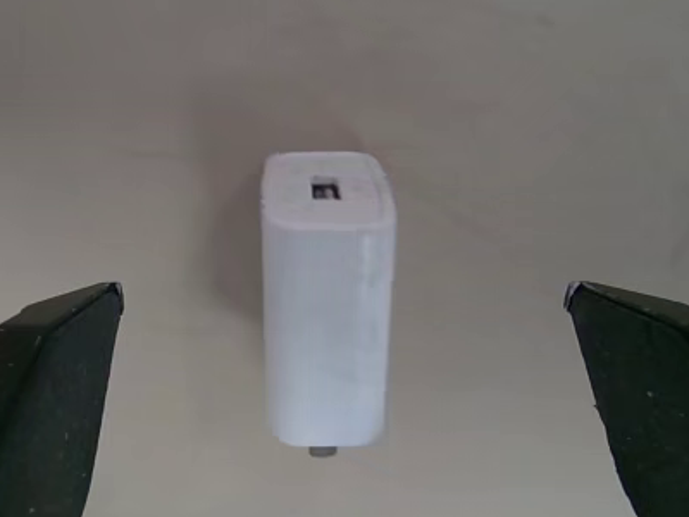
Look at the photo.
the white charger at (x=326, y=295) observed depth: 12 cm
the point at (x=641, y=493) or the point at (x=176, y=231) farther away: The point at (x=176, y=231)
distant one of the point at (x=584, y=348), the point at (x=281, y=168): The point at (x=281, y=168)
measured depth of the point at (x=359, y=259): 12 cm
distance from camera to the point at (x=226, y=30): 13 cm
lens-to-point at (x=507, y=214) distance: 15 cm
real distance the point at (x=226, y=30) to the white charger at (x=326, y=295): 5 cm
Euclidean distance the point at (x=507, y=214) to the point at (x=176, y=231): 7 cm
